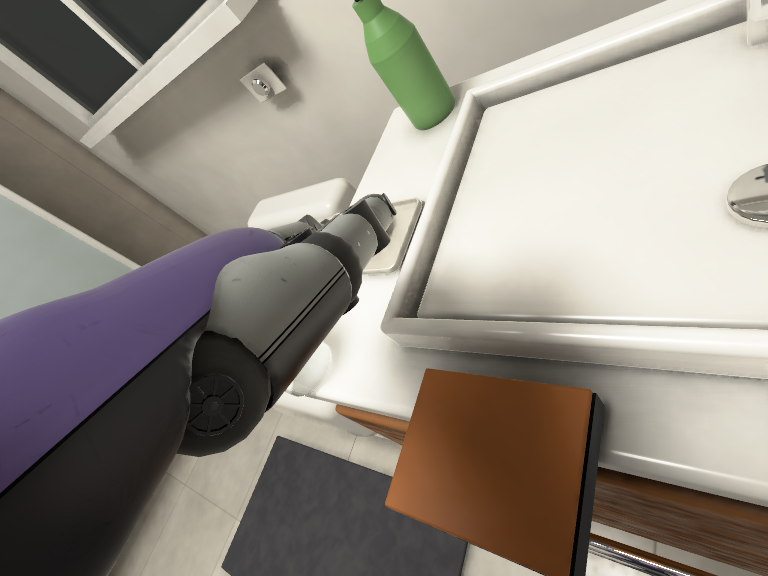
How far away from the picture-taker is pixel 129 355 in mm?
97

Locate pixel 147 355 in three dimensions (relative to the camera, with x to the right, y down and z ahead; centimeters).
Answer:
(-5.8, 1.7, 10.1)

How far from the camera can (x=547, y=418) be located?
0.291m

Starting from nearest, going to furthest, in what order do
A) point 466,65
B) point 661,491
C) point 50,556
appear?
point 50,556 → point 661,491 → point 466,65

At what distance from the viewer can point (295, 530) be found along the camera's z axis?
4.553 ft

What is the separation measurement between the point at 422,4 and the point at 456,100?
310 mm

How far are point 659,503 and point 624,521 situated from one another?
278 mm

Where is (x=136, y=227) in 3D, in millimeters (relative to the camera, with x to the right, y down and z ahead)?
(-1194, -292, 1990)

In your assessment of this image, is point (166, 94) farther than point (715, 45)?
Yes

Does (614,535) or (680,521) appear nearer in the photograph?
(680,521)

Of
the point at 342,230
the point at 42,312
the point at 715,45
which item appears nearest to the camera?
the point at 42,312

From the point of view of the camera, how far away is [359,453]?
1.424 metres

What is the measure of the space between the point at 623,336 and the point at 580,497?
0.360 ft

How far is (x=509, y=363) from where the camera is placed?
1.218 feet

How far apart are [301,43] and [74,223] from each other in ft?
4.734

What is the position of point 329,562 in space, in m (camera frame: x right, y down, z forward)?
(-0.166, 0.835, 1.255)

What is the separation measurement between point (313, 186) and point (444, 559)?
1.037 meters

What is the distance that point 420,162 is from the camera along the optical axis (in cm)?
63.3

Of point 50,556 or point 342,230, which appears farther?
point 342,230

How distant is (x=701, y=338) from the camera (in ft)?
0.839

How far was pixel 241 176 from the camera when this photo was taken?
1615mm

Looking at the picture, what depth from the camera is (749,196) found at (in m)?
0.294

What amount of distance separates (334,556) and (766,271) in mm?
1347
